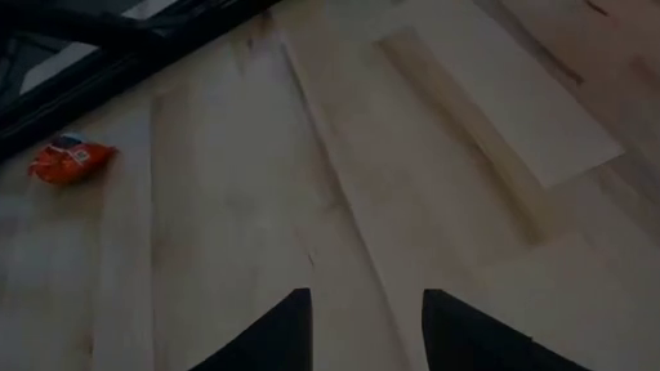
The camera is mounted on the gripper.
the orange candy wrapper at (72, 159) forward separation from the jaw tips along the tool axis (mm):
241
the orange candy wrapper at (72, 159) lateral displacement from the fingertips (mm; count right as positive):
-222
